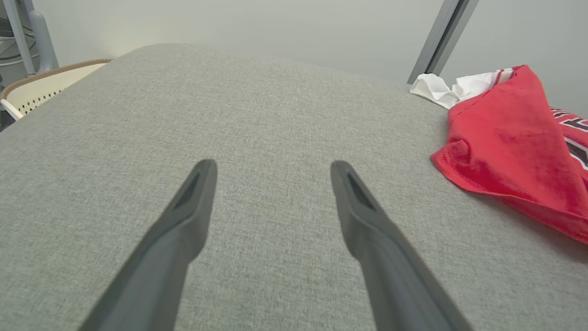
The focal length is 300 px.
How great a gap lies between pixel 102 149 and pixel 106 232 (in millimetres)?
83

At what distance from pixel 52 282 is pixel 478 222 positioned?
0.914 feet

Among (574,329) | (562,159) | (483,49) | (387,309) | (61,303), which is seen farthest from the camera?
(483,49)

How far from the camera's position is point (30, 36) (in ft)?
2.659

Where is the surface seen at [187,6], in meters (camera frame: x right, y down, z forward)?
(-0.259, -0.385, 0.687)

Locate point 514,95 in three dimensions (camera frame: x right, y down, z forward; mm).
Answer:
(227, -73, 308)

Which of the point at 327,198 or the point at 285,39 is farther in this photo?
the point at 285,39

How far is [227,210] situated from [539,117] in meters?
0.281

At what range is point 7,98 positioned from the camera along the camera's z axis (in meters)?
0.655

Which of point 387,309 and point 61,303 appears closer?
point 387,309

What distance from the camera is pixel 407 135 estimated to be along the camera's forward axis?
303 millimetres

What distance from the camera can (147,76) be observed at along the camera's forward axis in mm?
335

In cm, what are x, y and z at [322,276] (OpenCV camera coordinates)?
(1.7, 6.5, 18.0)

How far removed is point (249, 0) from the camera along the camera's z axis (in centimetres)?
65.8

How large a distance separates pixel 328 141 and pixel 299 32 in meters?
0.507

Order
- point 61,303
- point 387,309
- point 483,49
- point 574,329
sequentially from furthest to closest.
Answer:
point 483,49, point 574,329, point 61,303, point 387,309

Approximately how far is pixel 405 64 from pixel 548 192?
547 millimetres

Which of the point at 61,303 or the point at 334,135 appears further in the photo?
the point at 334,135

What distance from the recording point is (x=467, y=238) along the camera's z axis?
21.8 centimetres

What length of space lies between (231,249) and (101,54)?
0.893 m

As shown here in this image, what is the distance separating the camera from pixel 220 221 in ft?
0.641

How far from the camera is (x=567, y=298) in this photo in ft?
0.644

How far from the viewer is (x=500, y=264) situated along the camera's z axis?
0.207 meters
